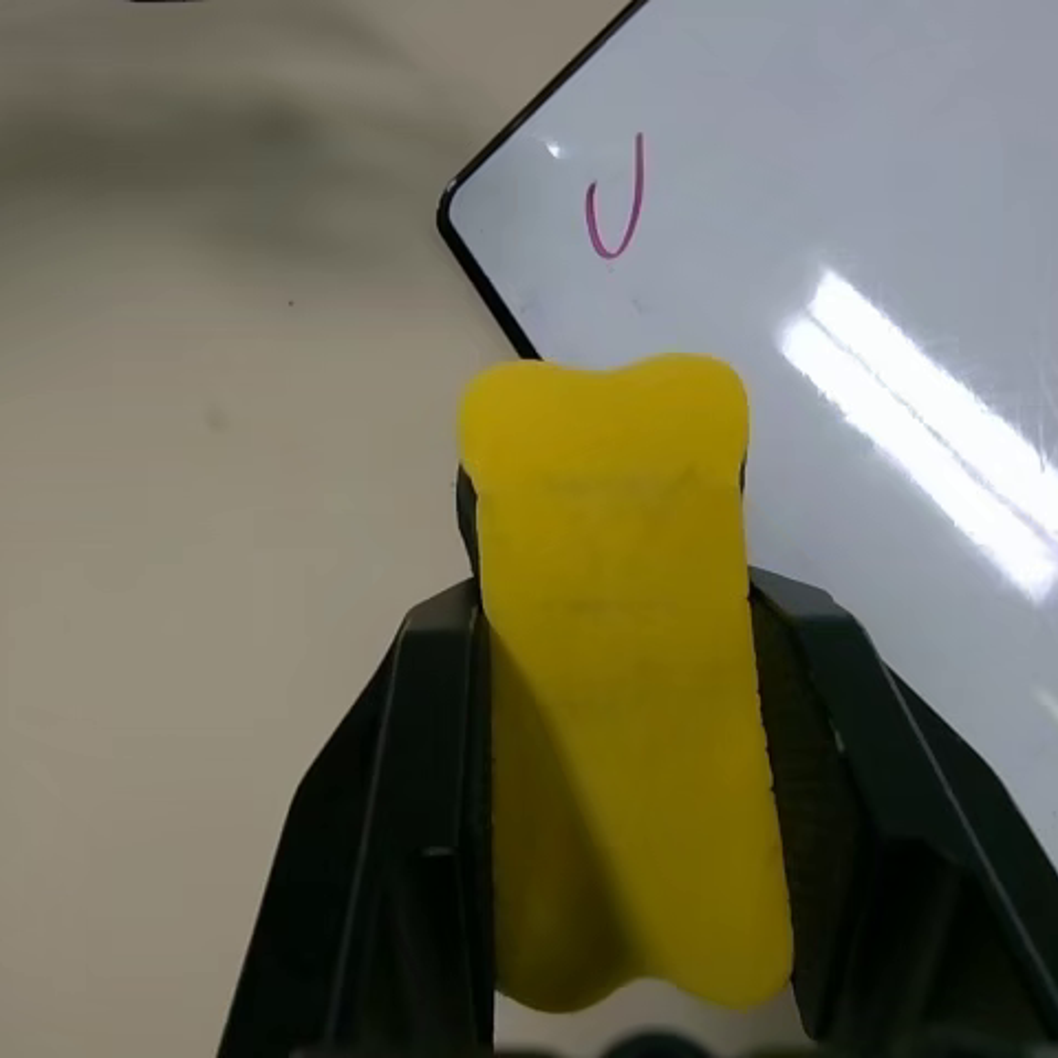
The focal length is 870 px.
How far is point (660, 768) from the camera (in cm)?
7.8
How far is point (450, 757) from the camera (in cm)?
6.7
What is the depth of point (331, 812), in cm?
6.4
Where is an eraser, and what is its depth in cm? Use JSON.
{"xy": [620, 664], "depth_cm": 8.1}
